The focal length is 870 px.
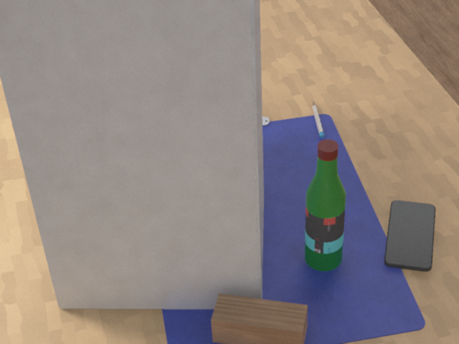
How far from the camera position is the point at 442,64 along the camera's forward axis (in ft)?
10.233

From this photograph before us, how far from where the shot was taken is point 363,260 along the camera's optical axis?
4.578 ft

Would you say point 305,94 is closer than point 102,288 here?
No

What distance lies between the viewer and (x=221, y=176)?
1156 mm

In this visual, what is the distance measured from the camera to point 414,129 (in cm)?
165.4

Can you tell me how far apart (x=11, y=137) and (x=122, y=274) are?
52.6 centimetres

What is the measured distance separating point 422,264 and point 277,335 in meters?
0.283

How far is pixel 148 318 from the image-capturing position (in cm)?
132.4

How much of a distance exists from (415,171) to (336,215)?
31.2 centimetres

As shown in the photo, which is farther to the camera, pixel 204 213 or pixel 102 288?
pixel 102 288

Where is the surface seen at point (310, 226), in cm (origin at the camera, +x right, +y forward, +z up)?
(12.5, 133.2, -8.3)

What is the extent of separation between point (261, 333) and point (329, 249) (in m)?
0.188

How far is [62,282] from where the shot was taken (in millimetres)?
1306

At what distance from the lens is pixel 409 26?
3326 millimetres

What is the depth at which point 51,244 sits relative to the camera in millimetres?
1254

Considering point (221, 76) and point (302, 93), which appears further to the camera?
point (302, 93)

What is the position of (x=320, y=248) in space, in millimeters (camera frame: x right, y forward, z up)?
(142, 1349, -118)

